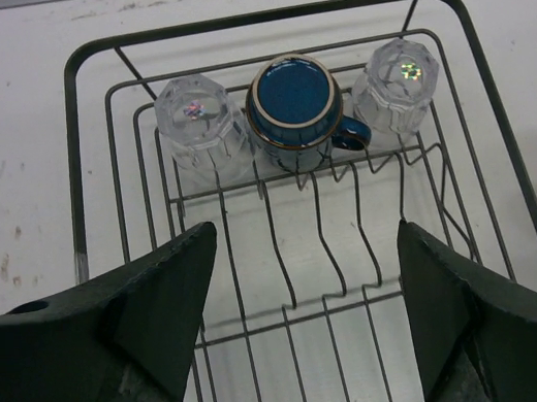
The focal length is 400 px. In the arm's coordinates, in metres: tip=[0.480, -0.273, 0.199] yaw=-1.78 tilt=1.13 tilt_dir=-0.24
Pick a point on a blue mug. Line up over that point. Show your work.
Blue mug: pixel (291, 101)
Spot straight below the gripper: (299, 280)
Error right in the image ≈ -0.007 m
Error up in the image ≈ 0.102 m
Image right, in the arm's axes = (cos(yaw), sin(yaw)) = (cos(-1.78), sin(-1.78)) = (-0.208, -0.978)
Image up, in the arm's axes = (-sin(yaw), cos(yaw)) = (0.978, -0.208)
Move = error right × image right + error up × image up = -0.007 × (-0.208, -0.978) + 0.102 × (0.978, -0.208) = (0.101, -0.014) m
New position = tip + move = (0.480, -0.273) + (0.101, -0.014) = (0.581, -0.287) m
Distance to move = √(0.101² + (-0.014)²) = 0.102 m
Lined up before moving (within 0.02 m)? 0.102 ≥ 0.02, so no
